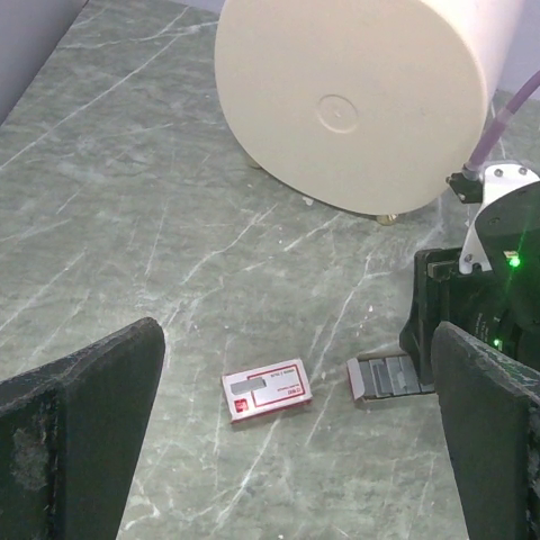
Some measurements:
<question>What's the minimum gripper opening that fits around the red-and-white box (centimeters)? Just the number.</question>
<answer>3.7</answer>
<question>What is the longest dimension of the red-and-white box (centimeters)? Just the number.</question>
<answer>6.7</answer>
<question>Say how far the big cream cylinder near (358, 79) is from the red-and-white box near (269, 388). Answer in centimeters. Just the number.</question>
<answer>25.3</answer>
